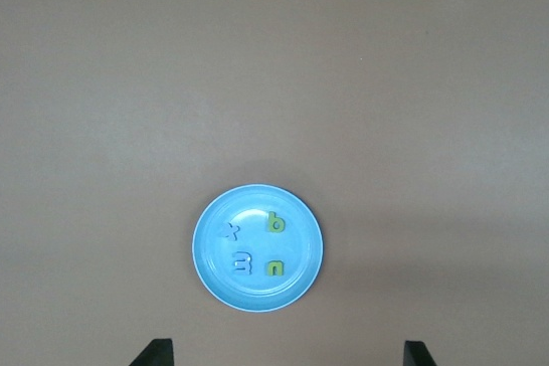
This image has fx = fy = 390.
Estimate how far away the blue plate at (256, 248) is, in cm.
59.7
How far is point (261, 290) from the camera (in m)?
0.624
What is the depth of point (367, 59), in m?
0.604
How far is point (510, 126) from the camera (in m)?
0.627
